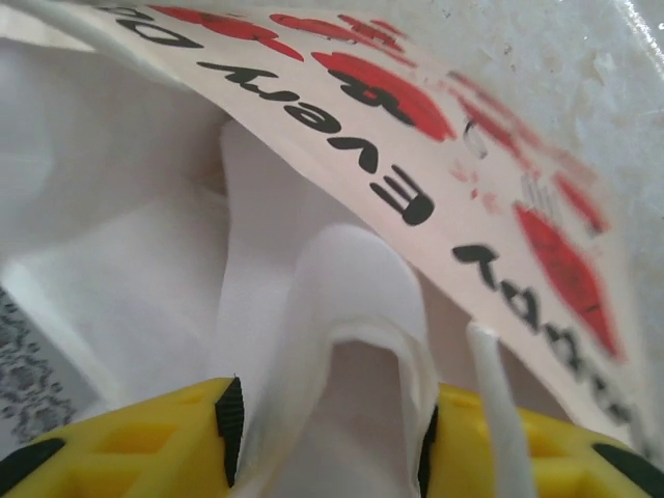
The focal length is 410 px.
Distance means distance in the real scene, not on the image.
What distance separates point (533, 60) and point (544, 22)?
0.088 feet

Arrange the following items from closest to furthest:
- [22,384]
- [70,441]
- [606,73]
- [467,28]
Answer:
[70,441]
[606,73]
[467,28]
[22,384]

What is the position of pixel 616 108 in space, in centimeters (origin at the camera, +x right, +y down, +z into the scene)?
(21.3, -10.5, 29.4)

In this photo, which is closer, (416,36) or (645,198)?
(645,198)

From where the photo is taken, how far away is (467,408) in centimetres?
7.7

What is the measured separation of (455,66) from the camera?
327 millimetres

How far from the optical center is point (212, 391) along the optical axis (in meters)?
0.083

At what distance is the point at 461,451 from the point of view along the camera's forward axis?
6.7cm

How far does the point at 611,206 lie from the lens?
0.307 meters

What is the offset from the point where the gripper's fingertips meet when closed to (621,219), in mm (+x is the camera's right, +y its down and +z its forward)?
(224, -59, 212)

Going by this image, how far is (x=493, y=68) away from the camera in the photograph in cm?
31.8

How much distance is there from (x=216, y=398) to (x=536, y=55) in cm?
34.0

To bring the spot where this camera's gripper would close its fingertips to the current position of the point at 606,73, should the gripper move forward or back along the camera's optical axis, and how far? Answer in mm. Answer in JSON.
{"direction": "forward", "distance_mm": 199}

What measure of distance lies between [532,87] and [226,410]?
1.083 feet

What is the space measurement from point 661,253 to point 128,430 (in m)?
0.367

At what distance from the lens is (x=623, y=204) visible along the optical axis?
0.996 ft

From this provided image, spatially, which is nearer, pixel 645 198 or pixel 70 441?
pixel 70 441

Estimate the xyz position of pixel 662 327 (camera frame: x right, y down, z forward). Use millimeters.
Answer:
(258, 57, 309)

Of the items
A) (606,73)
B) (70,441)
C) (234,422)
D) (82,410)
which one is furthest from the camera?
(82,410)

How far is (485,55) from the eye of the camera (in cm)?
31.8

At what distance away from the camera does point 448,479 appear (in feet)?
0.239

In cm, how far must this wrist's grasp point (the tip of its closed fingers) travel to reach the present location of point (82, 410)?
57.2

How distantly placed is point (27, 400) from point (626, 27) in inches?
27.47

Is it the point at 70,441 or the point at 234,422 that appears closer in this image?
the point at 70,441

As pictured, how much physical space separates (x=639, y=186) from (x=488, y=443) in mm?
321

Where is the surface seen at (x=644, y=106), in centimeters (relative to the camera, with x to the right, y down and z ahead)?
(22.9, -10.4, 28.8)

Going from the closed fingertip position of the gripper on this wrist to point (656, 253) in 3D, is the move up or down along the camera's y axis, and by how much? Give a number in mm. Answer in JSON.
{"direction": "up", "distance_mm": 33}
